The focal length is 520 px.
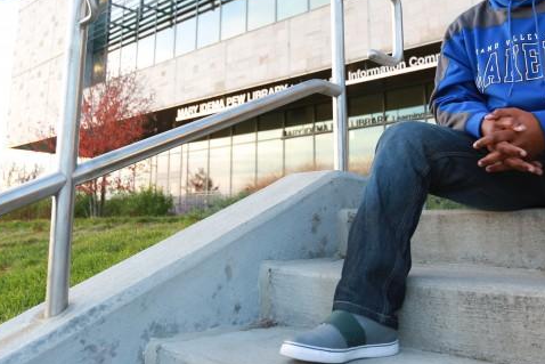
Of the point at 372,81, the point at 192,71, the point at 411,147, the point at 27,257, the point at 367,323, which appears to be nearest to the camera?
the point at 367,323

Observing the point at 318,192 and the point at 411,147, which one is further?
the point at 318,192

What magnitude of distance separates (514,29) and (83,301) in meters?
1.76

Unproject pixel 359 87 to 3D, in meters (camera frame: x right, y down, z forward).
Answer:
(2.18, -2.42, 13.14)

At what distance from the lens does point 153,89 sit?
1707 centimetres

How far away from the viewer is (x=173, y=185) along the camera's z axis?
18143mm

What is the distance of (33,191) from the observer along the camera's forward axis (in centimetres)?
140

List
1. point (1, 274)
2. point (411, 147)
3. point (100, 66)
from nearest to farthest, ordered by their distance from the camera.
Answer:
point (411, 147)
point (1, 274)
point (100, 66)

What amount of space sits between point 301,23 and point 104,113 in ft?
18.7

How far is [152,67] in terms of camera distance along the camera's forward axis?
686 inches

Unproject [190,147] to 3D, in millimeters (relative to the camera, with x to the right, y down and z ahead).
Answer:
(-2850, -1218, 17838)

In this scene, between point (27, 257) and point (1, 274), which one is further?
point (27, 257)

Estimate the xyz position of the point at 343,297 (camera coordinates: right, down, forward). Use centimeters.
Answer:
(19, 32, 151)

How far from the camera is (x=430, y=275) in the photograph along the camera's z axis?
64.8 inches

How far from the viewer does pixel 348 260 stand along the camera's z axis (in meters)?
1.56

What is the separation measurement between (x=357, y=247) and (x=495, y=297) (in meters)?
0.37

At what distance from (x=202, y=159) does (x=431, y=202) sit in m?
10.5

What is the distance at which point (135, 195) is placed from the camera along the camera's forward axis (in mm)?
11927

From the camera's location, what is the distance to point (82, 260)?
389 centimetres

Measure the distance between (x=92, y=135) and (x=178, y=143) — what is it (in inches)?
468

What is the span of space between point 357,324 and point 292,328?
433 millimetres

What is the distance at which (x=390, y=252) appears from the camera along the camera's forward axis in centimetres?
153

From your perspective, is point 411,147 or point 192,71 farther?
point 192,71
